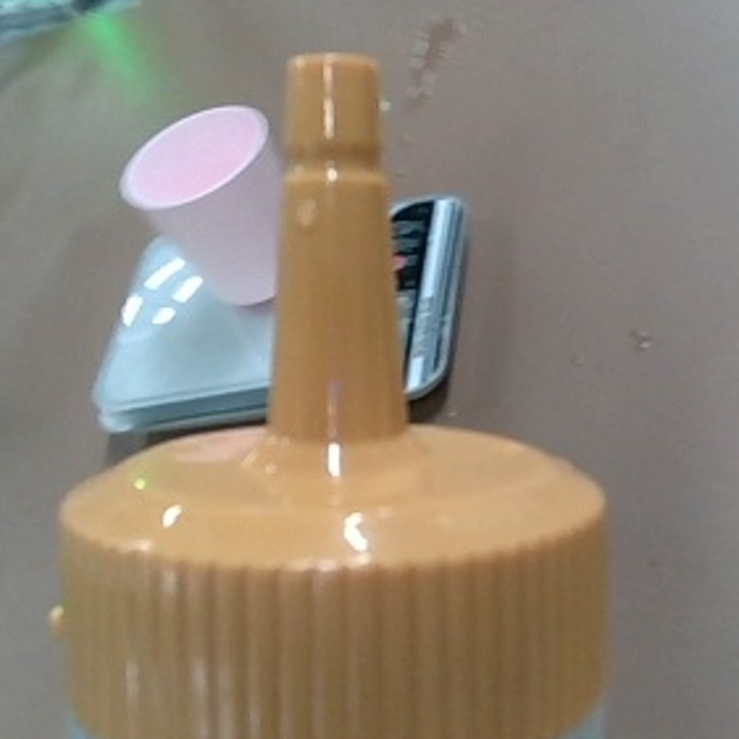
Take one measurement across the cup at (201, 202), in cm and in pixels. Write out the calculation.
Actual size ~ 8.7 cm
Edges: (201, 111), (201, 274)
Size in the image = 274 - 111 = 163 px
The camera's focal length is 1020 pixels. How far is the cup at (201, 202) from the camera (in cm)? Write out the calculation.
Depth = focal length * actual size / size in the image = 1020 * 8.7 / 163 = 54.4 cm
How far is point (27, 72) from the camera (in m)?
0.933
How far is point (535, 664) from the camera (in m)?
0.077
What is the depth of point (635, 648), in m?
0.403
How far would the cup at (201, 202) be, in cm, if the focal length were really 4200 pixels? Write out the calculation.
Depth = focal length * actual size / size in the image = 4200 * 8.7 / 163 = 224.2 cm
